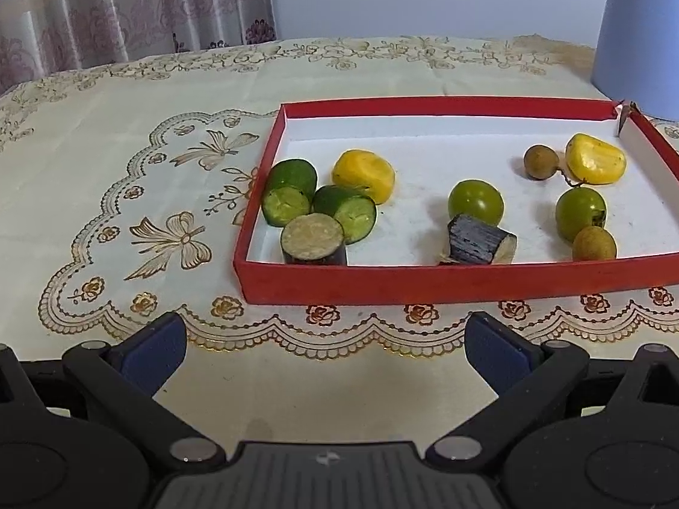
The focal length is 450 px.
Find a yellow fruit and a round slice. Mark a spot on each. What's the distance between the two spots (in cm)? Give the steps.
Yellow fruit: at (362, 171), depth: about 29.3 cm
Round slice: at (348, 206), depth: about 25.9 cm
Gap across the image: about 2.5 cm
Depth gap = 29.3 - 25.9 = 3.4 cm
Straight-line distance = sqrt(gap across the image^2 + depth gap^2) = sqrt(2.5^2 + 3.4^2) = 4.2 cm
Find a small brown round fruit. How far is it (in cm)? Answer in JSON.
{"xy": [593, 244], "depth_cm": 22.3}
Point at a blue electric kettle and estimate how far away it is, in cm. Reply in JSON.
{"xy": [656, 49], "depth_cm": 37.0}
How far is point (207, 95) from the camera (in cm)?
48.1
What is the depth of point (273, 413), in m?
0.190
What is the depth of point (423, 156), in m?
0.345
